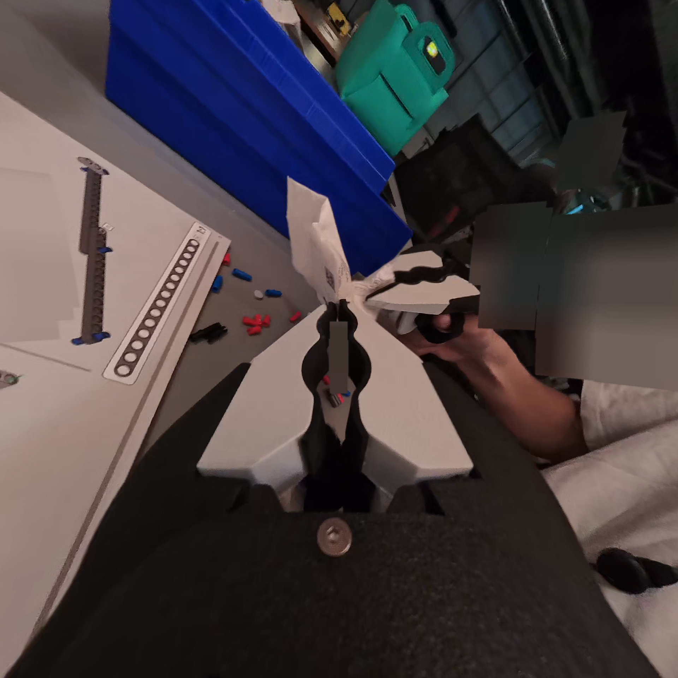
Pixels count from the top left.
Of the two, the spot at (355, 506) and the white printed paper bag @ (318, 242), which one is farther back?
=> spot at (355, 506)
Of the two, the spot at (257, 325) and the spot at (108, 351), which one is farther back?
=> spot at (257, 325)
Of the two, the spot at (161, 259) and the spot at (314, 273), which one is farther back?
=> spot at (161, 259)
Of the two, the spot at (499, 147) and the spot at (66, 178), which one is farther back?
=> spot at (499, 147)
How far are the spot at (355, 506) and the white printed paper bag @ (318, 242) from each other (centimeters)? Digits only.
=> 17.7
